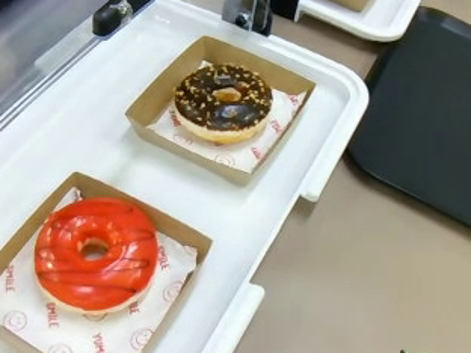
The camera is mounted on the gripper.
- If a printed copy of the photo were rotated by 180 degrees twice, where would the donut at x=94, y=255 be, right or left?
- Left.
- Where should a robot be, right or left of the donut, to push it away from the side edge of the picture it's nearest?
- Left.
